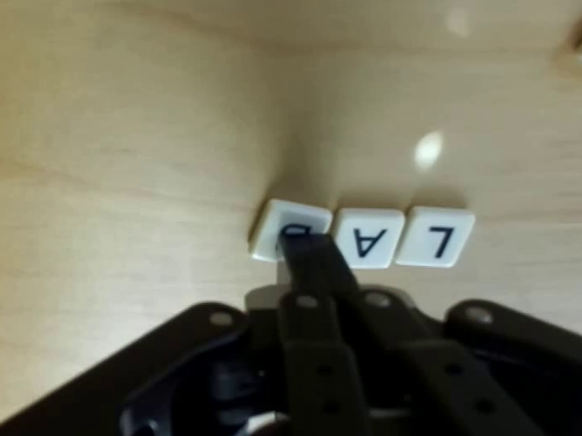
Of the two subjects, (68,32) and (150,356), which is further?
(68,32)

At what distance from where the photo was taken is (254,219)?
170 millimetres

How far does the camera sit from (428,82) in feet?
0.51

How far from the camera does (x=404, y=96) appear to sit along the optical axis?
0.514 feet

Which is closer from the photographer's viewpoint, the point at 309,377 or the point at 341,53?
the point at 309,377

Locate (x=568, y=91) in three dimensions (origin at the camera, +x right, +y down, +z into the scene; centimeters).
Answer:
(6.9, -3.2, 16.7)

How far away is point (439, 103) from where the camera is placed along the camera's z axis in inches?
6.31

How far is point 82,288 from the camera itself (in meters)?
0.17

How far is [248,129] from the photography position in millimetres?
152

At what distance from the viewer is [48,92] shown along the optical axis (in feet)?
0.44

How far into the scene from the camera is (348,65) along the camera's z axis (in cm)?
14.8

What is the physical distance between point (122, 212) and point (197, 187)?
21 mm

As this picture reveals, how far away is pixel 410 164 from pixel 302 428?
100 mm

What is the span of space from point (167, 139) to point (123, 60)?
0.02 m

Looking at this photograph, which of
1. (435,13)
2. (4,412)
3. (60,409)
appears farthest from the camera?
(4,412)

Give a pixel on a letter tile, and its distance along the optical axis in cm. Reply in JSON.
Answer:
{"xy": [277, 219], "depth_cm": 17.0}

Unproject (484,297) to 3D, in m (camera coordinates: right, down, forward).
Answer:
(0.060, 0.025, 0.209)

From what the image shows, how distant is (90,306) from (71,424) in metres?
0.09
